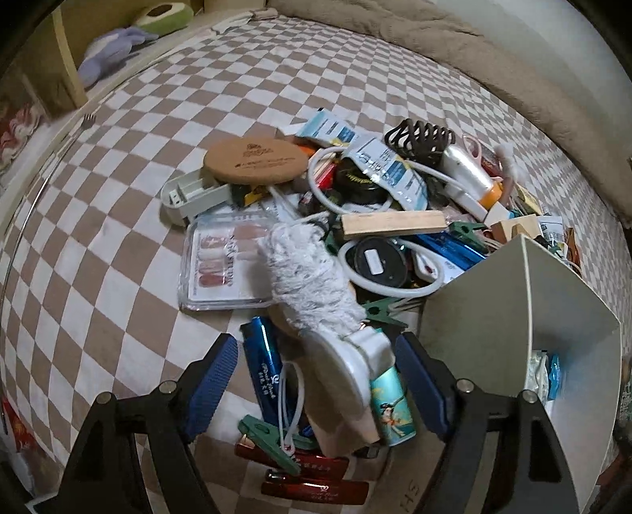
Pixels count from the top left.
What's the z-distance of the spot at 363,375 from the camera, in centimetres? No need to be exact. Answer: 10 centimetres
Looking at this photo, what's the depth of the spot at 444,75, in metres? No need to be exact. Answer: 0.47 metres
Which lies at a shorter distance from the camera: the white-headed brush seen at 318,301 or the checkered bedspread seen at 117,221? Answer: the white-headed brush
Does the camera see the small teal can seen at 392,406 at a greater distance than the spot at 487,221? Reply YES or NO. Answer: NO
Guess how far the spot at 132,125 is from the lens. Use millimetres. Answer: 212 millimetres
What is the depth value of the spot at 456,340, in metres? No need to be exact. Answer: 0.13 metres
